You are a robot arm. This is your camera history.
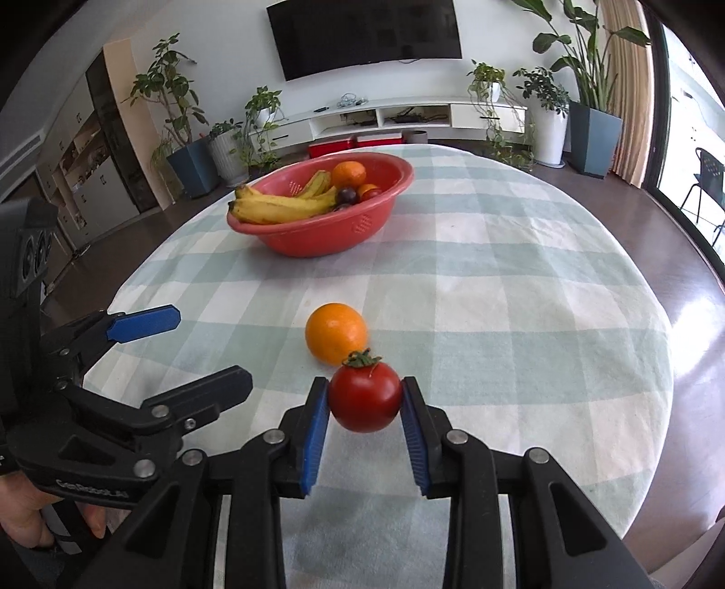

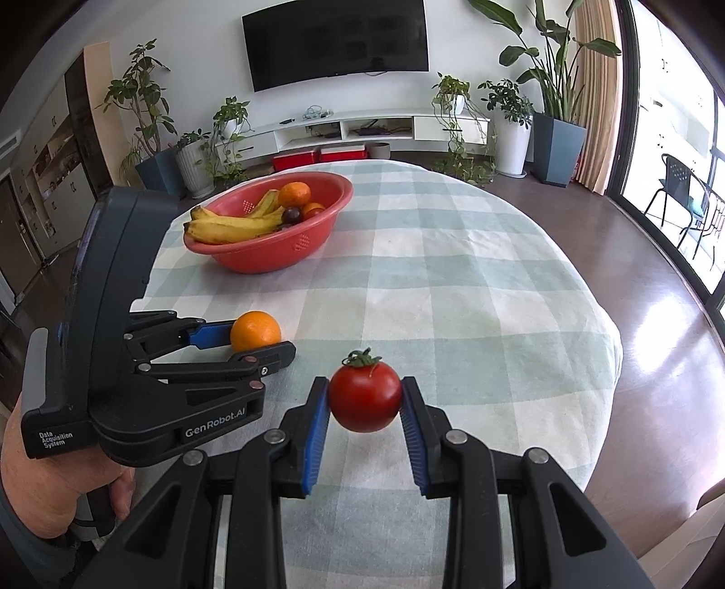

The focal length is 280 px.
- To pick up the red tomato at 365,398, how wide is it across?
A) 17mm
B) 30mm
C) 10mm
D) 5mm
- B
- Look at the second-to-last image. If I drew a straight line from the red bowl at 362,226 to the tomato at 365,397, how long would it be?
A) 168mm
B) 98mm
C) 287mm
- A
